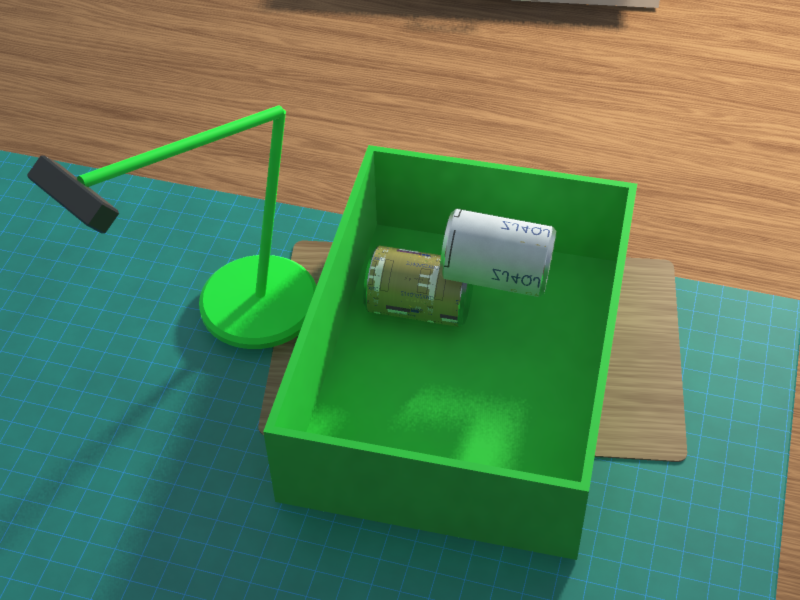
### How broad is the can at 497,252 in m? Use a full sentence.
The breadth of the can at 497,252 is about 0.07 meters.

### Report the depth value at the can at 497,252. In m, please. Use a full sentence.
The camera depth at the can at 497,252 is 1.29 meters.

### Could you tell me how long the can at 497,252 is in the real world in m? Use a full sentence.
The estimate for the length of the can at 497,252 is 0.11 meters.

